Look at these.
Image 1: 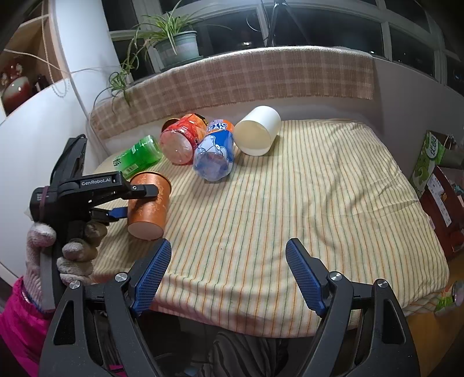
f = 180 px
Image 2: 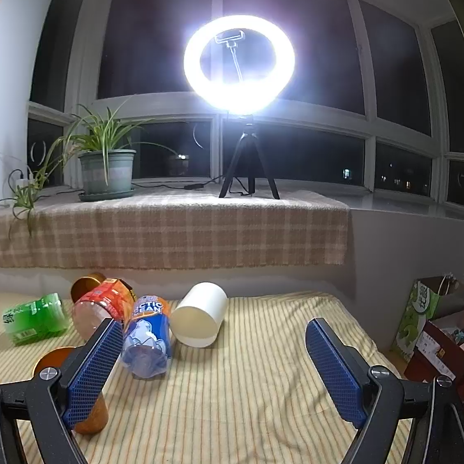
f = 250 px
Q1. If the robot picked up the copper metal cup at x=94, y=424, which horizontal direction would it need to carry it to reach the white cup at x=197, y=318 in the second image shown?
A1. Right

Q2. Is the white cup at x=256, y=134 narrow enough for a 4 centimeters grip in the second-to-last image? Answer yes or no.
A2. No

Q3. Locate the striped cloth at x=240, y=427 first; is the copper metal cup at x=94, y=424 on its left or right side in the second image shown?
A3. Left

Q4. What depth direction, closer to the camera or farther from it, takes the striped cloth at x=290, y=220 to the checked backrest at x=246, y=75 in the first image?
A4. Farther

